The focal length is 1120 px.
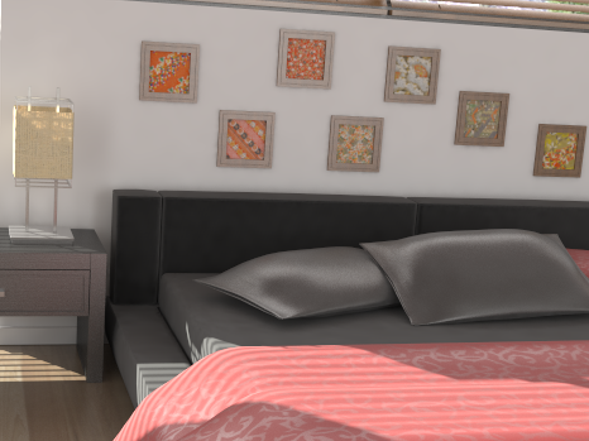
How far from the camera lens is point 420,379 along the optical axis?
2726 millimetres

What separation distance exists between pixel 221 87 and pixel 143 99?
0.28 metres

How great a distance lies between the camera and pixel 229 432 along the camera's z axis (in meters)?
2.38

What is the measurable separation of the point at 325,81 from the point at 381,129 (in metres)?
0.28

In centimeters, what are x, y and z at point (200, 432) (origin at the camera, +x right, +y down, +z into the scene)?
(-21, 47, 245)

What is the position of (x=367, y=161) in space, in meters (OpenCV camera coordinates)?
(0.27, -0.22, 4.13)

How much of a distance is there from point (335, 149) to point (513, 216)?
70 cm

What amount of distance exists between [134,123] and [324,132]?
0.69m

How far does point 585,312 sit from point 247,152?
1.30 metres

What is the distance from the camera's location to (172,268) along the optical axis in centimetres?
382

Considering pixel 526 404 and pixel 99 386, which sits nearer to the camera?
pixel 526 404

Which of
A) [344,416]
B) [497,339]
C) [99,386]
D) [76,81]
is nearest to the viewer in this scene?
[344,416]

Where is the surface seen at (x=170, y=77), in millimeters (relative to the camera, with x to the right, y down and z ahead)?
(-430, -491, 3883)

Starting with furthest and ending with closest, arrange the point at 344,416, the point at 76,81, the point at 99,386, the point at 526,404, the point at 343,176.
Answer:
the point at 343,176
the point at 76,81
the point at 99,386
the point at 526,404
the point at 344,416

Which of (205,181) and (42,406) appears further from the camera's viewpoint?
(205,181)

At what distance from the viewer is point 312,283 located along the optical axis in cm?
333

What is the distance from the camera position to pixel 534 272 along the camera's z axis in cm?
352

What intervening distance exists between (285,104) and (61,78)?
787mm

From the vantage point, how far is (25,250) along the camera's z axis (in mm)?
3447

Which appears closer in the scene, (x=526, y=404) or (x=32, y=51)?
(x=526, y=404)

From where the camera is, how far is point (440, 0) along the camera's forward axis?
4379mm

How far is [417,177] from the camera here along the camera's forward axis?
13.8 feet

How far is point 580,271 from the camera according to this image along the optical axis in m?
3.71
